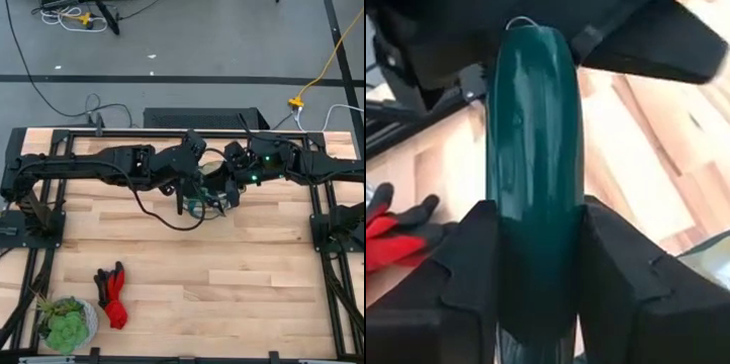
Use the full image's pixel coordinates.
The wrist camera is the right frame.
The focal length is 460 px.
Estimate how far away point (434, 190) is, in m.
0.568
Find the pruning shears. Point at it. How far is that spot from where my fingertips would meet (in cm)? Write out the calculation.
Where the fingertips would meet: pixel (529, 217), depth ≈ 10.9 cm
Pruning shears: pixel (532, 95), depth ≈ 9.6 cm
Forward = object depth - fingertip depth = 9.6 - 10.9 = -1.3 cm
Right of the fingertips ≈ -0.1 cm
Down from the fingertips ≈ -2.8 cm
Distance = sqrt(forward^2 + right^2 + down^2) = sqrt((-1.3)^2 + (-0.1)^2 + (-2.8)^2) = 3.1 cm
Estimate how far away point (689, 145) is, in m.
0.429
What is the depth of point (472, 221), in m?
0.088
